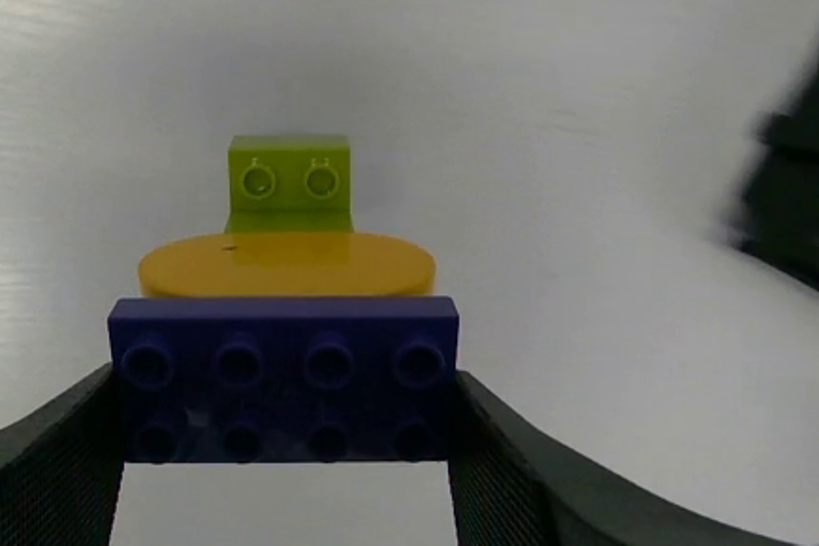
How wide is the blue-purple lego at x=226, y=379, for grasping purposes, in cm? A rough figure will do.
Somewhere near 3 cm.

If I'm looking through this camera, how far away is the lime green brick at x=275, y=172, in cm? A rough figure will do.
That's 19 cm.

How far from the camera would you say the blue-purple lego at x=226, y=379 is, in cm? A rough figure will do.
Looks like 13 cm.

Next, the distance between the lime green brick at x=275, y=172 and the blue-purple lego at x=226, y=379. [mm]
Roughly 73 mm in a straight line.

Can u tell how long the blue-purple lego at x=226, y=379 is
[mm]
I'd put the blue-purple lego at x=226, y=379 at 60 mm.

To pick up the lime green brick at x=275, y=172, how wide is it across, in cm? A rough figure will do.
2 cm, roughly.

